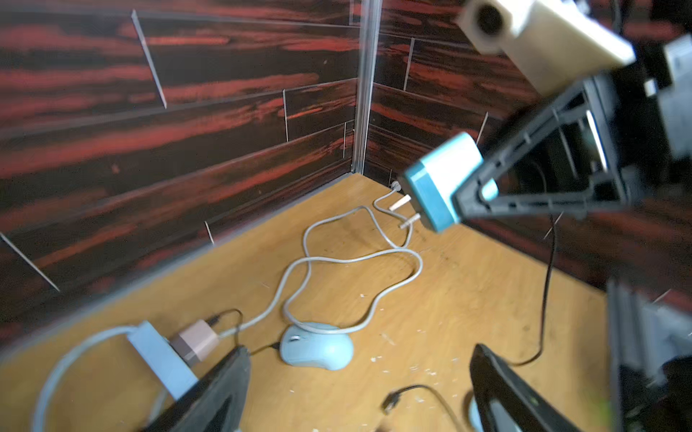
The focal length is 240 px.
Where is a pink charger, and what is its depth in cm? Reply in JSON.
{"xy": [195, 343], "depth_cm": 33.2}
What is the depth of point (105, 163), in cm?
34.5
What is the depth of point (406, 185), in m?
0.14
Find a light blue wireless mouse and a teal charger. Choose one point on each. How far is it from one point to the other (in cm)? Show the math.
Light blue wireless mouse: pixel (316, 350), depth ≈ 34.7 cm
Teal charger: pixel (438, 182), depth ≈ 13.4 cm
Difference in the image plane ≈ 22.1 cm
Depth difference = 34.7 - 13.4 = 21.3 cm
Distance = sqrt(difference in the image plane^2 + depth difference^2) = sqrt(22.1^2 + 21.3^2) = 30.7 cm
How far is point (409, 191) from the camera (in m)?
0.14
